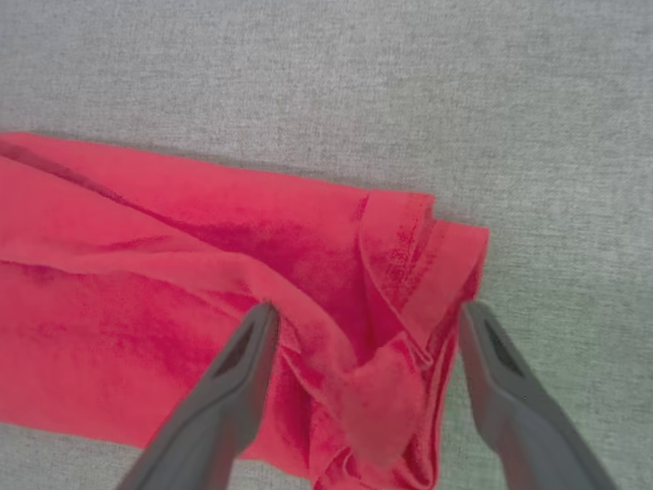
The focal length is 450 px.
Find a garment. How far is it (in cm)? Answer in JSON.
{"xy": [53, 275], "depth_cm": 16.9}
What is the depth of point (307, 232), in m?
0.146
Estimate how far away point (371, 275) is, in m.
0.135
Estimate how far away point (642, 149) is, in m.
0.146
